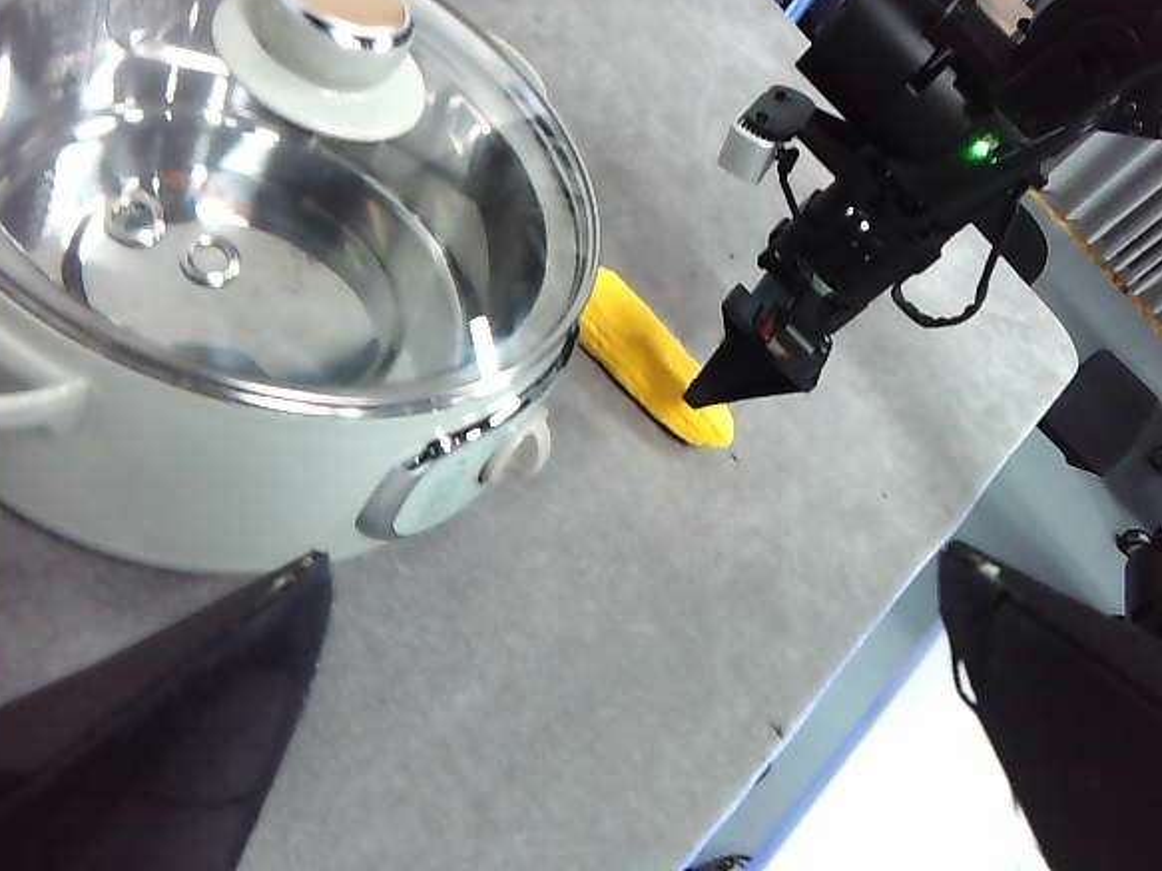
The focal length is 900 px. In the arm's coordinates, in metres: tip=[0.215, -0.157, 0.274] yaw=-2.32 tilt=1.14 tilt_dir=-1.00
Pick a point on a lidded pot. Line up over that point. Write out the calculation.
Lidded pot: at (226, 433)
Going straight down, the gripper lands: below the image
Offset right in the image: about -0.064 m
Offset up in the image: about 0.103 m
Image right, in the arm's axes = (cos(yaw), sin(yaw)) = (cos(-2.32), sin(-2.32)) = (-0.681, -0.732)
Image up, in the arm's axes = (-sin(yaw), cos(yaw)) = (0.732, -0.681)
Move = offset right * image right + offset up * image up = -0.064 * (-0.681, -0.732) + 0.103 * (0.732, -0.681) = (0.119, -0.023) m
Target = tip + move = (0.215, -0.157) + (0.119, -0.023) = (0.334, -0.180) m
Distance to move = sqrt(0.119^2 + (-0.023)^2) = 0.121 m
Already lined up (within 0.02 m)? 0.121 >= 0.02, so no
